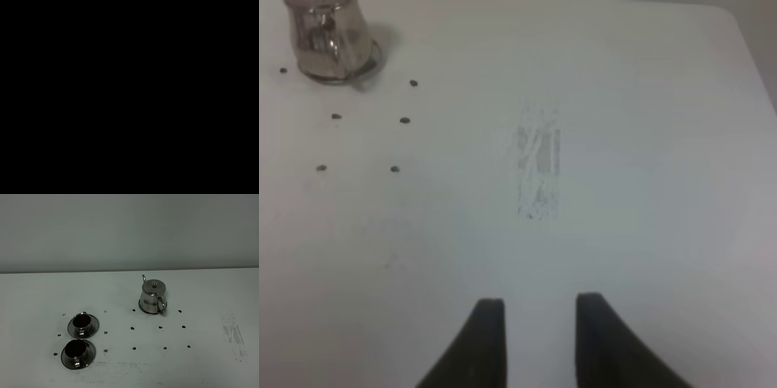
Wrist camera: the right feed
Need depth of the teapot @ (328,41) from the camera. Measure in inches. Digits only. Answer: 19.6
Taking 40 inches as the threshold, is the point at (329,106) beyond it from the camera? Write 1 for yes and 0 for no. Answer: 0
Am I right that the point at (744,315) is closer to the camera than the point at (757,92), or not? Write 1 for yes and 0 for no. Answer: 1
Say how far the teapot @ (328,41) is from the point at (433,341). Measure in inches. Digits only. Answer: 12.5
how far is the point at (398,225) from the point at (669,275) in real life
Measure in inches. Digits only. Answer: 9.4
